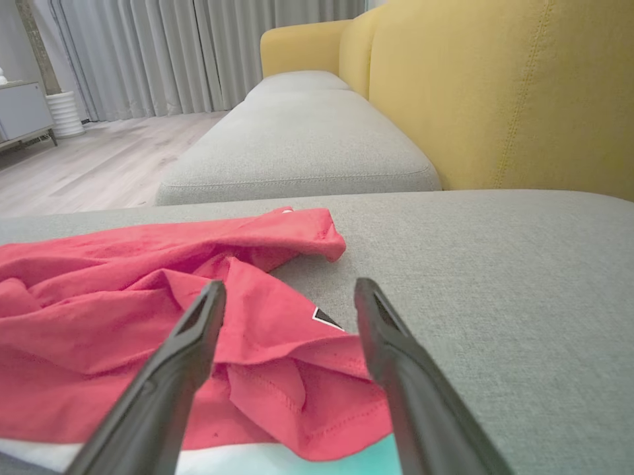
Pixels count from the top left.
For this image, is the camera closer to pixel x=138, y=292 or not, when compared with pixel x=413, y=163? Yes
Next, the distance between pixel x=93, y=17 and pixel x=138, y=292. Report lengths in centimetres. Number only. 406.7
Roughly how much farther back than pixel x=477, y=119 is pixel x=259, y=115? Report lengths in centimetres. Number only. 38.6
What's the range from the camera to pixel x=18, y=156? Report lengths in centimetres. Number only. 229.0
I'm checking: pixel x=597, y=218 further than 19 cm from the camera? Yes
